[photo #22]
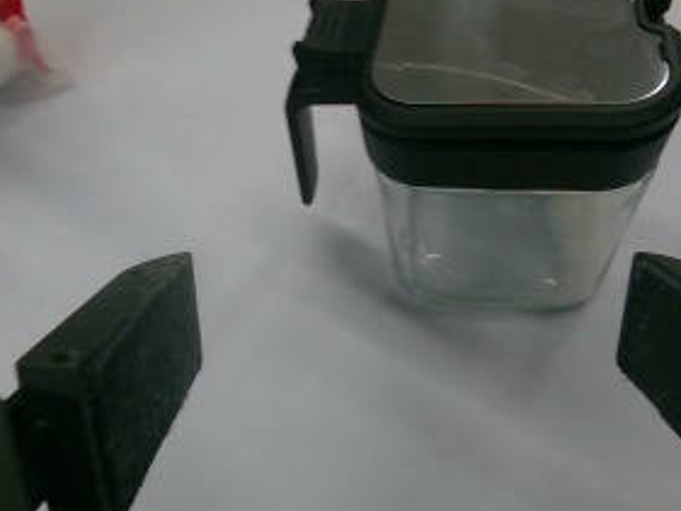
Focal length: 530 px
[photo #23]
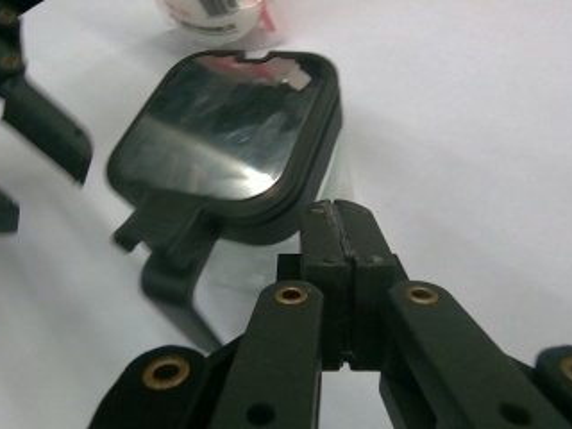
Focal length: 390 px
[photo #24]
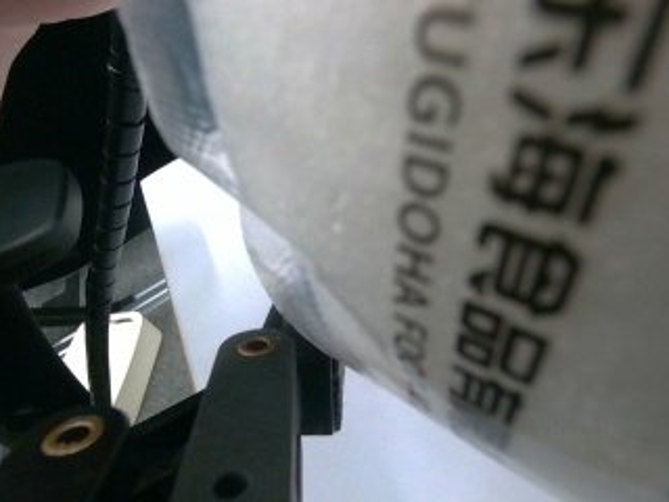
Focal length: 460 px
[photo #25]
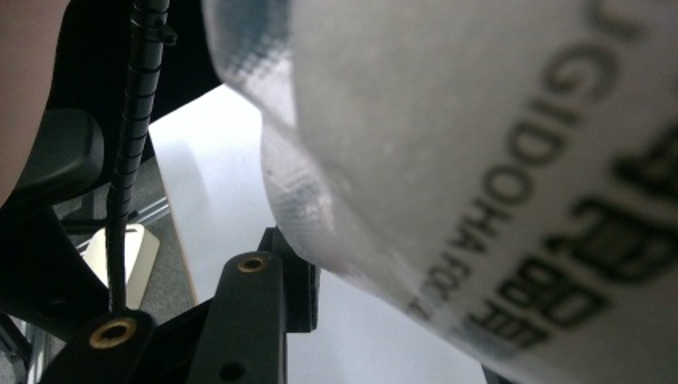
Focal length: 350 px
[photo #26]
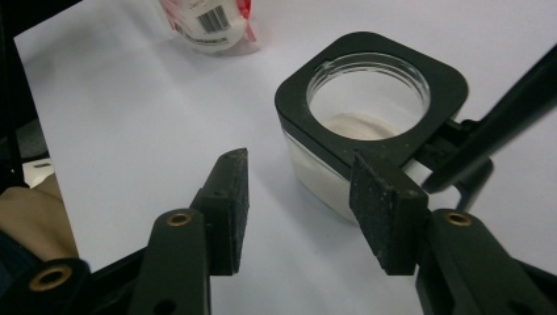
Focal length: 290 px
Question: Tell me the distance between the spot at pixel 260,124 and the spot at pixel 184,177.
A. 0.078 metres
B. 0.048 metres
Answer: A. 0.078 metres

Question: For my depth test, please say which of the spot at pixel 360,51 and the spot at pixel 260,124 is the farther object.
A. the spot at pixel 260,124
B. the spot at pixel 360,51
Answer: A. the spot at pixel 260,124

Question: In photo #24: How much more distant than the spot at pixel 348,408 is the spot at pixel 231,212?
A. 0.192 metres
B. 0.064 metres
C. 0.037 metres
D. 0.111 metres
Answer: D. 0.111 metres

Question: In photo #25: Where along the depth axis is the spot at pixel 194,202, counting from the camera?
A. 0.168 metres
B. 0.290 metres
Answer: B. 0.290 metres

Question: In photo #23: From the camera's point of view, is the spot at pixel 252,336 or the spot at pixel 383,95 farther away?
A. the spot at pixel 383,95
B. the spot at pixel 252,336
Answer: A. the spot at pixel 383,95

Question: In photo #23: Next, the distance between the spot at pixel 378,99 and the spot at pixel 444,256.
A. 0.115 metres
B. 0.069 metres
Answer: A. 0.115 metres

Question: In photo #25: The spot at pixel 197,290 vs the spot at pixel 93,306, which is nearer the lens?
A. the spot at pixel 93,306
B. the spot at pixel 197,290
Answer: B. the spot at pixel 197,290

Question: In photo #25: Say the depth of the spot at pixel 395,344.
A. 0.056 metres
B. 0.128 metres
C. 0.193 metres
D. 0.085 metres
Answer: C. 0.193 metres

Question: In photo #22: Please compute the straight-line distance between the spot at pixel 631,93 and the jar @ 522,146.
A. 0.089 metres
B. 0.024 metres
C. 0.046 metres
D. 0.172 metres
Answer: B. 0.024 metres

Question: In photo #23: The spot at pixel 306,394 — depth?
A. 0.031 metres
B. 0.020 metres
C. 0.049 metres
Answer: C. 0.049 metres

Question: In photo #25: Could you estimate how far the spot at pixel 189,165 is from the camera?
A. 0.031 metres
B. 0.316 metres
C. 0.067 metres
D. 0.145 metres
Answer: B. 0.316 metres

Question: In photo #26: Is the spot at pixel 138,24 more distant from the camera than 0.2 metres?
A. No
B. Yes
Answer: B. Yes

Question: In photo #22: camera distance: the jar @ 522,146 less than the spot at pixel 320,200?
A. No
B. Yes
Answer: B. Yes

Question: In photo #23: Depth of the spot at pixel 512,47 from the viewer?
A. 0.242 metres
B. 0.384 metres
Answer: A. 0.242 metres

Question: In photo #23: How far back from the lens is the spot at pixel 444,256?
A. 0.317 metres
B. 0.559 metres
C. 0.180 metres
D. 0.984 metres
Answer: C. 0.180 metres

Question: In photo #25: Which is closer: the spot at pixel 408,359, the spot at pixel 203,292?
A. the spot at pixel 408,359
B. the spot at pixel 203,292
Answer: A. the spot at pixel 408,359

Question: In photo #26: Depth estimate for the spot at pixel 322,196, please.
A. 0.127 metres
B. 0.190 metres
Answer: B. 0.190 metres

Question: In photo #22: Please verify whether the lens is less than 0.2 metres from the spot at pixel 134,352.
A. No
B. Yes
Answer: B. Yes

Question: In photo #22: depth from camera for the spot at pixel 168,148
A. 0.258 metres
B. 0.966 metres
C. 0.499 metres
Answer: A. 0.258 metres

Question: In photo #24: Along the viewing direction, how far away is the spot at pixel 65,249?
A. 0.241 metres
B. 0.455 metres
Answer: A. 0.241 metres

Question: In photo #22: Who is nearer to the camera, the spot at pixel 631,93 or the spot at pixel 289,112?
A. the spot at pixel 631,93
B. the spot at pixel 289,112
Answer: A. the spot at pixel 631,93

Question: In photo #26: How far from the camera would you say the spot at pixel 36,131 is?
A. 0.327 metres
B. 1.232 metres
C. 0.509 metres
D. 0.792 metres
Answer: B. 1.232 metres

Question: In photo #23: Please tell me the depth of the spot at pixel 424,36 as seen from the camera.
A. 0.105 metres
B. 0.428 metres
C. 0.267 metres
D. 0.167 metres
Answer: C. 0.267 metres

